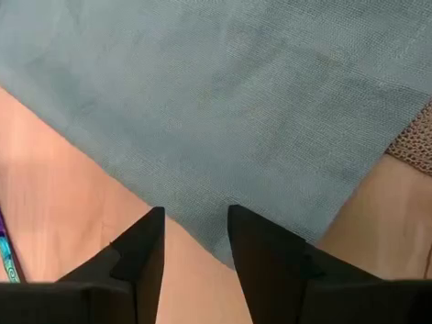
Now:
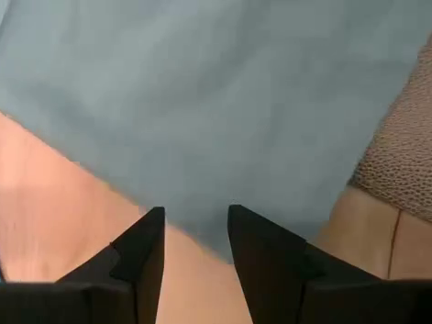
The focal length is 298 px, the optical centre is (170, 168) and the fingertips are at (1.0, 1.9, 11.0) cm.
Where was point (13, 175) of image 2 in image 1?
[20, 150]
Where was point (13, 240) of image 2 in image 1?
[23, 213]
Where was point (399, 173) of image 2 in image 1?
out of view
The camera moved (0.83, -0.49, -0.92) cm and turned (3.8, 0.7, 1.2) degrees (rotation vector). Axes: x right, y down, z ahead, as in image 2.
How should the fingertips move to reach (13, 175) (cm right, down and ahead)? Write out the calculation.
In image 1: (20, 150)
Lens distortion: small
With the camera's turn undone = (20, 150) rotated by (-3.8, -0.7, -1.2) degrees = (15, 173)
Shift in x = 15 - 13 = 2 px, too small to triangulate
Depth by eye: about 21.2 cm
Right of the camera: about -11.3 cm
Down from the camera: about 0.6 cm
Offset = (right, down, depth) - fingertips = (-11.3, 0.6, 21.2) - (1.0, 1.9, 11.0) = (-12.3, -1.3, 10.2) cm
Is that point where the fingertips would close? no
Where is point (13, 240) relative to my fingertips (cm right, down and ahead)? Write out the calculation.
In image 1: (23, 213)
Lens distortion: small
With the camera's turn undone = (23, 213) rotated by (-3.8, -0.7, -1.2) degrees = (18, 237)
Shift in x = 18 - 13 = 5 px, too small to triangulate
Depth by eye: about 21.0 cm
Right of the camera = (x - centre x) * depth / focal length = (13 - 170) * 21.0 / 298 = -11.1 cm
Down from the camera = (y - centre y) * depth / focal length = (240 - 168) * 21.0 / 298 = 5.1 cm
Offset = (right, down, depth) - fingertips = (-11.1, 5.1, 21.0) - (1.0, 1.9, 11.0) = (-12.1, 3.2, 10.0) cm
Is that point where the fingertips would close? no
